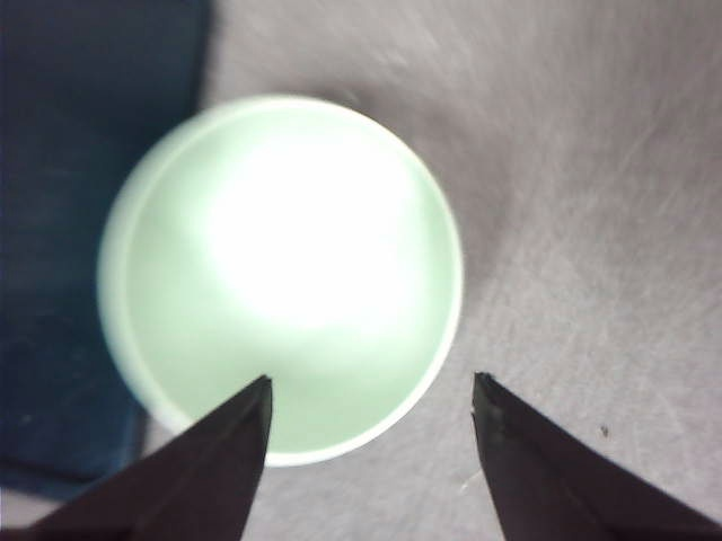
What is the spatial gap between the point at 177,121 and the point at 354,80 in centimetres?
8.8

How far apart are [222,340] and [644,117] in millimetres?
216

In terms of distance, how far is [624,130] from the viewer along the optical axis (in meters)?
0.225

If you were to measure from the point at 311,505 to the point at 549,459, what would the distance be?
190 millimetres

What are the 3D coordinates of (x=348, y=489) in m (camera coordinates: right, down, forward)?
(-0.011, 0.105, 0.243)

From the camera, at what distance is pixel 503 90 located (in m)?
0.232

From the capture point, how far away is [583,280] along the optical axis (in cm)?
22.8

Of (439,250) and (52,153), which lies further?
(52,153)

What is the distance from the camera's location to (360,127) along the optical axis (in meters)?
0.199

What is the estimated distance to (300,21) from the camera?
24.4cm

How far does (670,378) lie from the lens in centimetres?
22.3

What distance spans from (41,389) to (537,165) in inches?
10.44

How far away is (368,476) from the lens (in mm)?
242

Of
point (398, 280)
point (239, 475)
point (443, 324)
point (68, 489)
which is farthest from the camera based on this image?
point (68, 489)

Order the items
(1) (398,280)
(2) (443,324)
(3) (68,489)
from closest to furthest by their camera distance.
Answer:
1. (2) (443,324)
2. (1) (398,280)
3. (3) (68,489)

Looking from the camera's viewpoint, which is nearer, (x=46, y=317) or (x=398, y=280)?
(x=398, y=280)

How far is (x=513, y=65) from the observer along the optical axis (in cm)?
23.2

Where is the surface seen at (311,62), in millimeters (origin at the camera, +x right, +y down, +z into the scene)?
(-28, -98, 243)

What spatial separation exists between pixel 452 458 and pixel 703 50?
21.2 cm

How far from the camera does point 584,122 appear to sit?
227 mm

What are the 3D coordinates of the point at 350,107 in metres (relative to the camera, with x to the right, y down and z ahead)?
(-0.010, -0.076, 0.241)

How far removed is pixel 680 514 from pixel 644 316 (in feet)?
0.572
